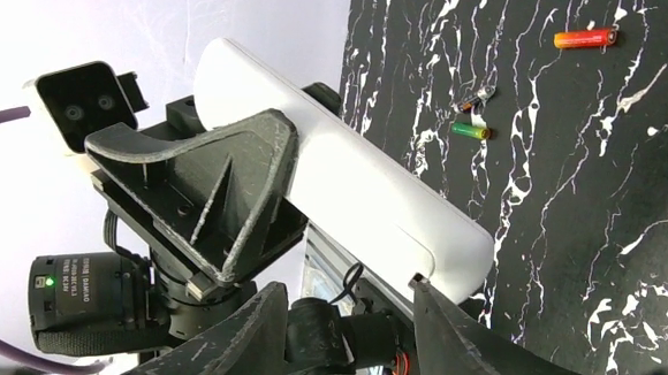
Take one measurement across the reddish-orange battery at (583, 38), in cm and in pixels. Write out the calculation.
Physical size ≈ 4.3 cm
Opposite edges: (554, 40), (616, 36)
Size in pixels = √((616 - 554)² + (40 - 36)²) = 62 px
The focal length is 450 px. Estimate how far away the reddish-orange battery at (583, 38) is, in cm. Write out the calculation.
Depth = focal length × physical size / size in pixels = 450 × 4.3 / 62 = 31.2 cm
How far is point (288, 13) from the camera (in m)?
0.631
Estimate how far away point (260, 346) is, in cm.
10.7
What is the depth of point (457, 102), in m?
0.436
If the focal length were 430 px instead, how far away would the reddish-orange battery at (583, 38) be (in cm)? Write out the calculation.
Depth = focal length × physical size / size in pixels = 430 × 4.3 / 62 = 29.8 cm
